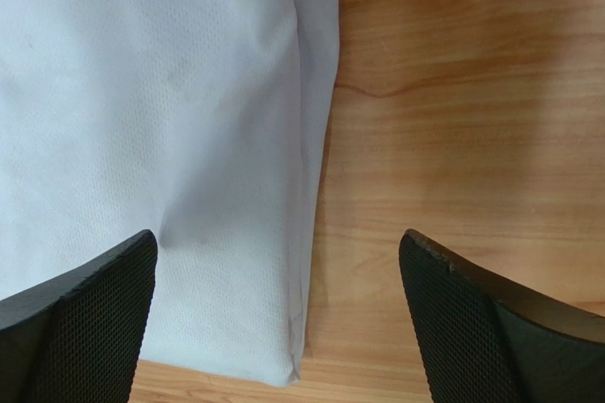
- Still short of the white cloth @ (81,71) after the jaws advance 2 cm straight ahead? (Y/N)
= Y
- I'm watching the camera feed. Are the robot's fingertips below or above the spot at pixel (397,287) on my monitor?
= above
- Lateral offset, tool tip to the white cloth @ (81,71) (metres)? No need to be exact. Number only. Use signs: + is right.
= -0.06
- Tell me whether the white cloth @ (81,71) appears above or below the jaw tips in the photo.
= above
